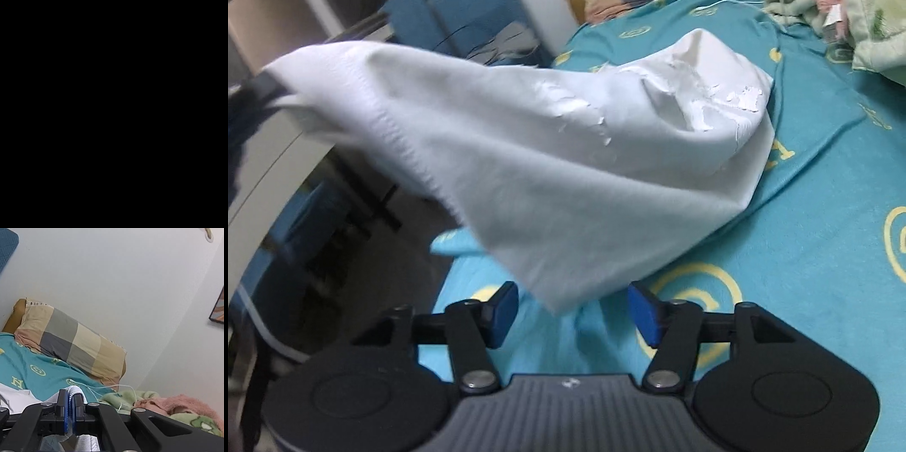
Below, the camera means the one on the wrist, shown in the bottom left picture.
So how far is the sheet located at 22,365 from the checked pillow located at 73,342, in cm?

45.7 cm

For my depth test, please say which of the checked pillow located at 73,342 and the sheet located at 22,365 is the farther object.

The checked pillow

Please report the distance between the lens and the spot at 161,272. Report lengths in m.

1.617 m

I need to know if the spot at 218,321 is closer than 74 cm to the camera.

No

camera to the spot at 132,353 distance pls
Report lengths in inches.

66.5 in

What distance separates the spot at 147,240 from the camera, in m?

1.522 m

